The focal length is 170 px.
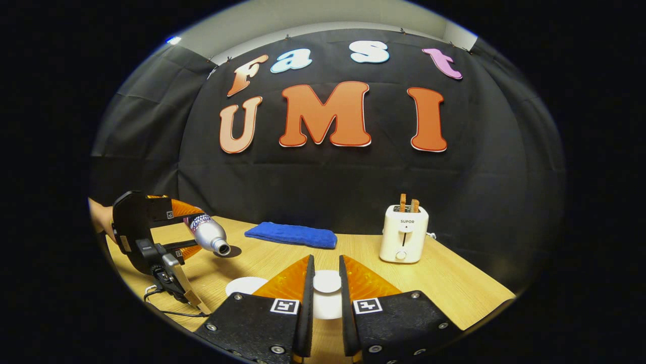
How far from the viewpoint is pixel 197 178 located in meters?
0.80

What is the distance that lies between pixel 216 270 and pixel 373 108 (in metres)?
0.80

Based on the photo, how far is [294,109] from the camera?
0.62 metres

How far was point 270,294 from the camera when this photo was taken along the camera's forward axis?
3.08 inches

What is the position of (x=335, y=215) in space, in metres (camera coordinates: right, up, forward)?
(0.041, -0.135, 0.645)

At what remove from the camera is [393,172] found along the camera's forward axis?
0.55 m

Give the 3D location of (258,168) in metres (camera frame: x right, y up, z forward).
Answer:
(-0.310, 0.095, 0.692)

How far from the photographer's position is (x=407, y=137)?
1.666 ft

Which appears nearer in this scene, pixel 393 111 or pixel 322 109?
pixel 393 111

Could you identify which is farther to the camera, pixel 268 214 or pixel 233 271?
pixel 268 214

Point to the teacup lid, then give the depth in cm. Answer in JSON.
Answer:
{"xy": [327, 281], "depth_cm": 10.5}

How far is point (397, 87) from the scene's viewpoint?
47.9 centimetres

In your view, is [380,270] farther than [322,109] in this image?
No

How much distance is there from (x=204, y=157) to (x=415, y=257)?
1.17 meters

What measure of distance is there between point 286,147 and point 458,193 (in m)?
0.74

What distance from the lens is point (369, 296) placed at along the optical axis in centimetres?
7.6

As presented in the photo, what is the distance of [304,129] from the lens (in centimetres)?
62.6

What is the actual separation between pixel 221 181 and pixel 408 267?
945 millimetres
